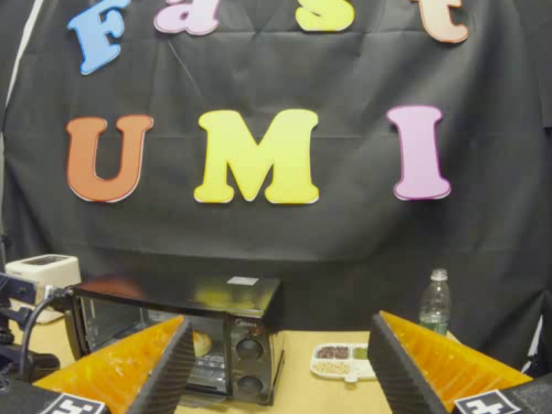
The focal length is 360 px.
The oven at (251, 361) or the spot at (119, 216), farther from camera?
the spot at (119, 216)
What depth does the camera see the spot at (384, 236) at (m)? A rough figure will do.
0.94 m
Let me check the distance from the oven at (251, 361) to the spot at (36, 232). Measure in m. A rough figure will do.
0.99 m
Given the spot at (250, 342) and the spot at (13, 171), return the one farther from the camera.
the spot at (13, 171)
